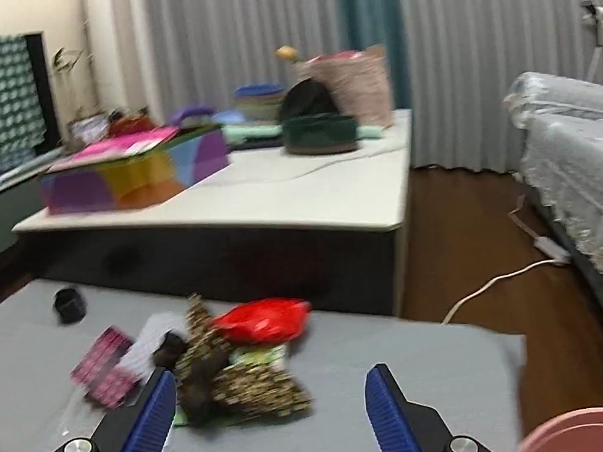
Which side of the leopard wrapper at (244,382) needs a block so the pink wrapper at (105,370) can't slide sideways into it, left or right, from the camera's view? left
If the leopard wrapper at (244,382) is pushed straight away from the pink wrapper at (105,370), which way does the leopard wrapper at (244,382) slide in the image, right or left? right
